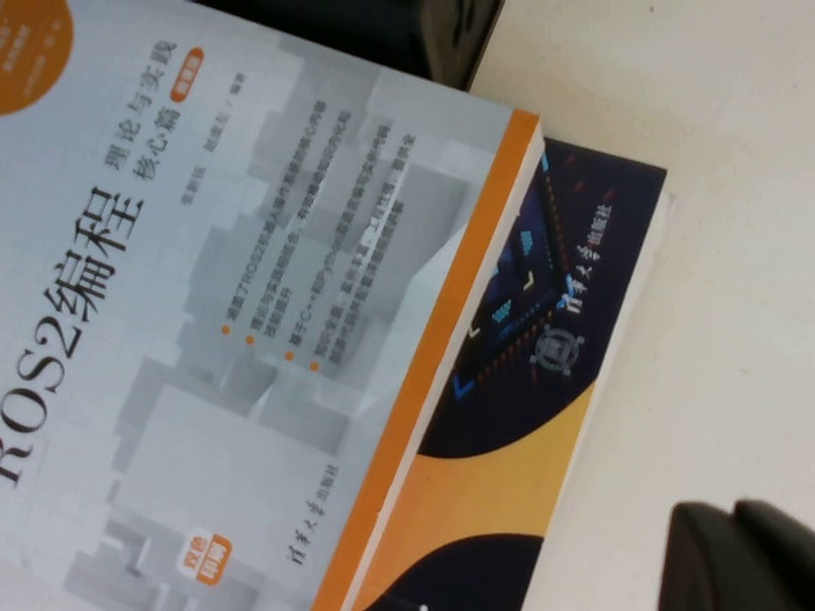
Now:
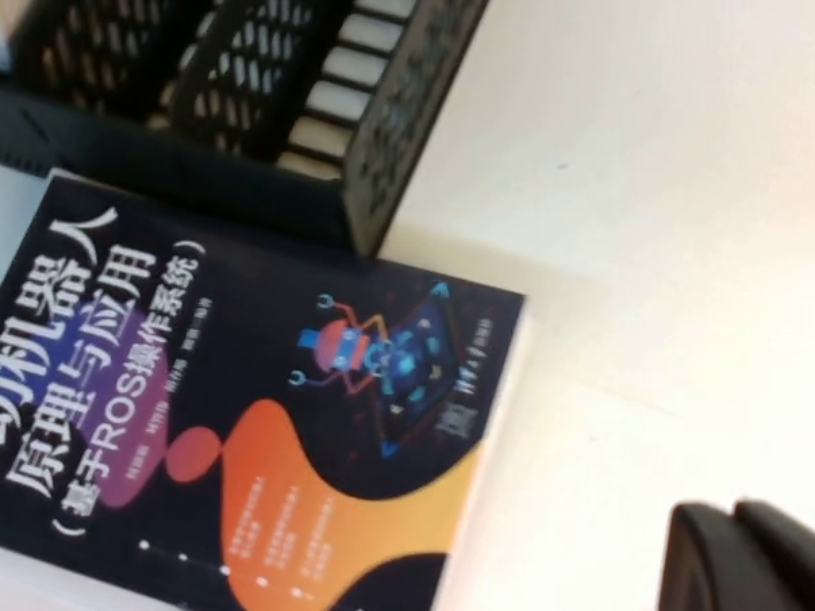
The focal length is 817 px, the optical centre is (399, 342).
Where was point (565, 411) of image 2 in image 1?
[707, 330]
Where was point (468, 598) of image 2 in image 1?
[564, 572]
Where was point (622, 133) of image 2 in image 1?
out of view
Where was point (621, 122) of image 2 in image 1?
out of view
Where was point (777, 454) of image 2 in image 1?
out of view
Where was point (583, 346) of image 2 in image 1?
[738, 239]
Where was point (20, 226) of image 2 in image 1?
hidden
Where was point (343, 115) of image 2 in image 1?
out of view
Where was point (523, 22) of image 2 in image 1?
out of view
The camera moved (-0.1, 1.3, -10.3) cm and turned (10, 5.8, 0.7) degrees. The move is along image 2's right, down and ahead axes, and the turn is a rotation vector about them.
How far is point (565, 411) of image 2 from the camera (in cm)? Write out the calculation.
Same point in image 1: (707, 330)
Lens distortion: small
Corrected for the turn = (707, 330) rotated by (-10, -5.8, -0.7) degrees = (619, 469)
Shift in y = 469 - 411 = 58 px
Pixels from centre = 469 - 342 = 127 px
Depth = (focal length * move down - pixels from centre * move ahead) / shift = (817 * 1.3 - 127 * (-10.3)) / 58 = (1062.1 - (-1308.1)) / 58 = 2370.2 / 58 = 40.9 cm
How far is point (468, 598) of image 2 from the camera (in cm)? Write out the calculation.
Same point in image 1: (564, 572)
Lens distortion: small
Corrected for the turn = (564, 572) rotated by (-10, -5.8, -0.7) degrees = (491, 729)
Shift in y = 729 - 598 = 131 px
Pixels from centre = 729 - 342 = 387 px
Depth = (focal length * move down - pixels from centre * move ahead) / shift = (817 * 1.3 - 387 * (-10.3)) / 131 = (1062.1 - (-3986.1)) / 131 = 5048.2 / 131 = 38.5 cm
